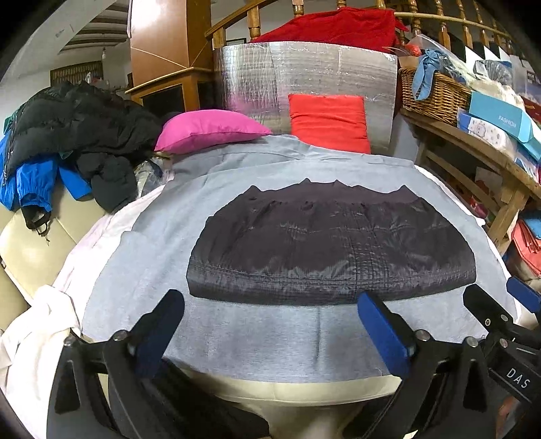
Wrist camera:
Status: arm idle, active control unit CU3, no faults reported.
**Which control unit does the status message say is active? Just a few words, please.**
Control unit CU3

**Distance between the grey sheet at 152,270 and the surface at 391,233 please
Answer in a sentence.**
Going straight from the grey sheet at 152,270 to the surface at 391,233 covers 40.8 cm.

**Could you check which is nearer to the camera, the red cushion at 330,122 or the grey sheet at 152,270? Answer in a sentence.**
When the red cushion at 330,122 and the grey sheet at 152,270 are compared by distance to the camera, the closer is the grey sheet.

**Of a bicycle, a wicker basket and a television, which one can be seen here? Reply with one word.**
Basket

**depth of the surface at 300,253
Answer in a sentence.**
In this image, the depth of the surface at 300,253 is roughly 27.5 cm.

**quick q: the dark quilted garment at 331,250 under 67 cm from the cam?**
Yes.

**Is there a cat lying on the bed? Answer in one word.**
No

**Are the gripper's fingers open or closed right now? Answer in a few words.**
They are open

